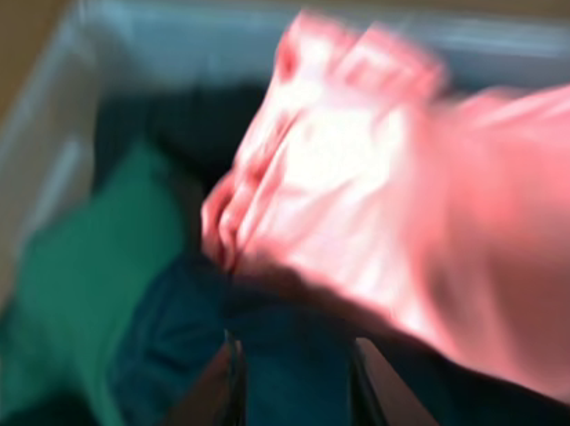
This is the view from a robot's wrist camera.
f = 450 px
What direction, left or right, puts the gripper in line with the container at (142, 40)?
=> left
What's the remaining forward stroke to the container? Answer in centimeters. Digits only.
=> 26
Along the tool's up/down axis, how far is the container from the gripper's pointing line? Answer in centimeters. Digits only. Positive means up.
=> 5
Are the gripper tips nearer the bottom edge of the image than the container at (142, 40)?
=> yes
